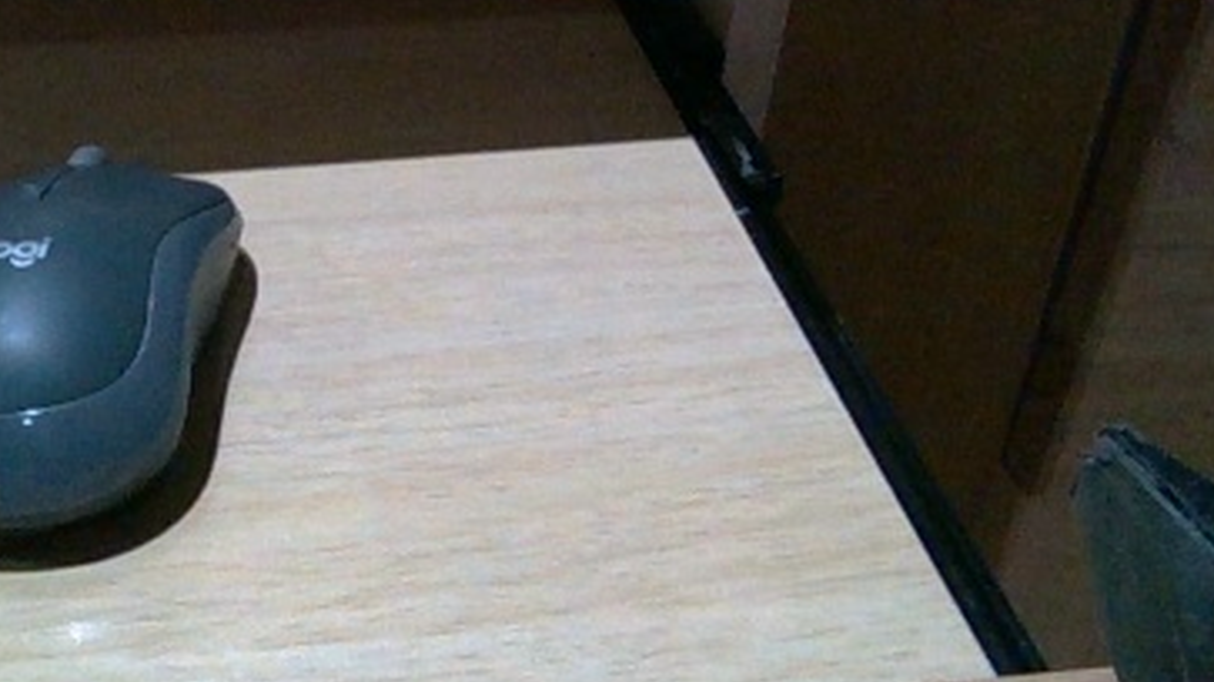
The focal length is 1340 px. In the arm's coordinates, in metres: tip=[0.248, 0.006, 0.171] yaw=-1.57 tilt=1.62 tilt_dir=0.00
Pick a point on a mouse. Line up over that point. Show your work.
Mouse: pixel (51, 332)
Going straight down, the gripper lands: below the picture
Error right in the picture ≈ -0.065 m
Error up in the picture ≈ 0.090 m
Picture right, in the arm's axes = (cos(yaw), sin(yaw)) = (cos(-1.57), sin(-1.57)) = (0.001, -1.000)
Picture up, in the arm's axes = (-sin(yaw), cos(yaw)) = (1.000, 0.001)
Move = error right × picture right + error up × picture up = -0.065 × (0.001, -1.000) + 0.090 × (1.000, 0.001) = (0.090, 0.065) m
Target = tip + move = (0.248, 0.006) + (0.090, 0.065) = (0.338, 0.071) m
Length of the move = √(0.090² + 0.065²) = 0.111 m
Already lined up (within 0.02 m)? 0.111 ≥ 0.02, so no
